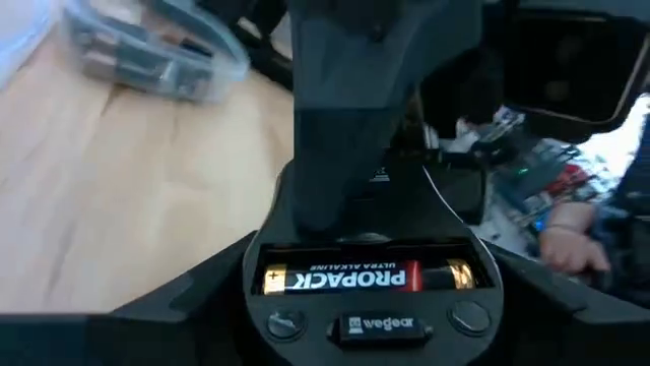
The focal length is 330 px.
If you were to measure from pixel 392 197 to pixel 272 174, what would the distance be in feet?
0.721

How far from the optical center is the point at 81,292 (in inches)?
5.59

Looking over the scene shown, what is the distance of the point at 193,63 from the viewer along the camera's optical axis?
28.7 cm

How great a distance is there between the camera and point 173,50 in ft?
0.896

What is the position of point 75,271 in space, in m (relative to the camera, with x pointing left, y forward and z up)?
(0.113, 0.146, -0.038)

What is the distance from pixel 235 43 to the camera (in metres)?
0.394

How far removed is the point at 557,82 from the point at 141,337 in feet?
0.517

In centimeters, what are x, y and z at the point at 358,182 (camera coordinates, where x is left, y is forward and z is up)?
(-0.8, 8.7, 0.1)

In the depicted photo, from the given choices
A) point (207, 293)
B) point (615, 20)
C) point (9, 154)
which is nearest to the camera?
point (207, 293)

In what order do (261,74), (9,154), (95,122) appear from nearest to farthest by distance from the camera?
(9,154)
(95,122)
(261,74)

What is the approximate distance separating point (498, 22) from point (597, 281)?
1.816ft

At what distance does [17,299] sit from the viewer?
0.416ft

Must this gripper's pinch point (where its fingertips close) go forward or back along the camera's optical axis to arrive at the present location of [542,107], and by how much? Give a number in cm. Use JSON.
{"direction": "forward", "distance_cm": 2.8}

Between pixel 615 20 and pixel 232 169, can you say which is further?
pixel 232 169

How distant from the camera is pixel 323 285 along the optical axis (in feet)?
0.241

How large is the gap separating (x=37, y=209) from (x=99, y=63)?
14.0 cm

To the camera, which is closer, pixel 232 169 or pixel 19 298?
pixel 19 298

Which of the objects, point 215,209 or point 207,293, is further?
point 215,209

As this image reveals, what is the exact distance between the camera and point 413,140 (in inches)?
5.97

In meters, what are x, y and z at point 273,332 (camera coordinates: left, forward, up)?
(0.011, 0.065, -0.029)

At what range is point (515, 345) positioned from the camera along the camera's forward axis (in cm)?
7.5

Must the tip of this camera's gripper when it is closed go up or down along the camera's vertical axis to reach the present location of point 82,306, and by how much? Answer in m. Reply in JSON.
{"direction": "down", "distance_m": 0.032}

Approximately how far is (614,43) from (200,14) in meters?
0.398

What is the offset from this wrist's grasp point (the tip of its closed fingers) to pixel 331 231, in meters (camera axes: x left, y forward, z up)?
(0.009, -0.023, 0.007)

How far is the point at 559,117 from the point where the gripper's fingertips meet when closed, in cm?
10.1

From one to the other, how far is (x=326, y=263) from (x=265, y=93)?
389mm

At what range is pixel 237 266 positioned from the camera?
0.081m
